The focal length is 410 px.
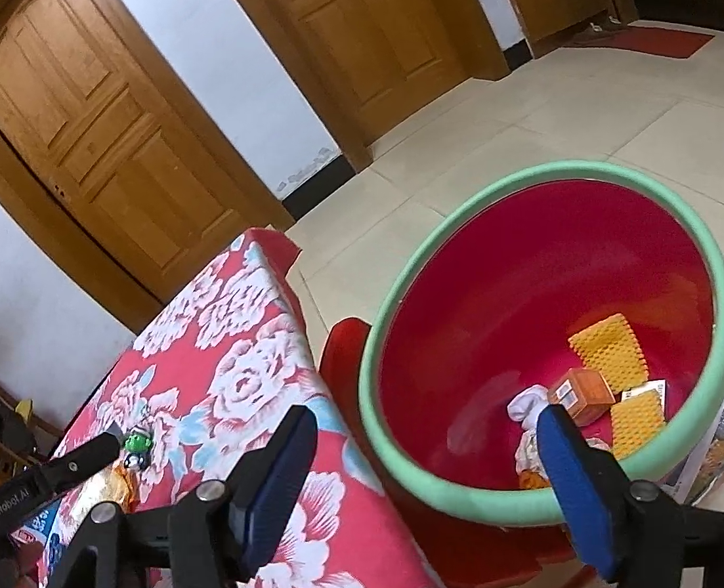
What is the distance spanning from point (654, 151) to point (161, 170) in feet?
6.58

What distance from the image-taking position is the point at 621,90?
1200 mm

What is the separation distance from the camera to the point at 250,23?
1330 mm

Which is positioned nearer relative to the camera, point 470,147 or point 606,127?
point 606,127

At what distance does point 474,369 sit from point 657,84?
5.084 ft

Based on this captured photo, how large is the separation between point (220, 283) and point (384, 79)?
1796mm

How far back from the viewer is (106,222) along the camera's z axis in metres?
1.75

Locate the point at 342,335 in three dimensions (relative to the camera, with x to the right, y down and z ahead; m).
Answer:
(-0.019, 0.039, 0.380)

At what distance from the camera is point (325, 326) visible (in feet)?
4.05

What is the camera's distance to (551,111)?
1.33 m

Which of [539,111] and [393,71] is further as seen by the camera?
[393,71]

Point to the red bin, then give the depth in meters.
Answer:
[555,272], 0.334 meters

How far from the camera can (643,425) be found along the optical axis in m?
0.29

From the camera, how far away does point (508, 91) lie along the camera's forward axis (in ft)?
5.37

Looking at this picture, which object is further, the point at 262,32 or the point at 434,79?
the point at 434,79

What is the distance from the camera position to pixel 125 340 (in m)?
1.82

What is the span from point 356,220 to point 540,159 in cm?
71.8

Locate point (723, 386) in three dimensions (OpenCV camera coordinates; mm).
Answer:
(161, 41, 124)
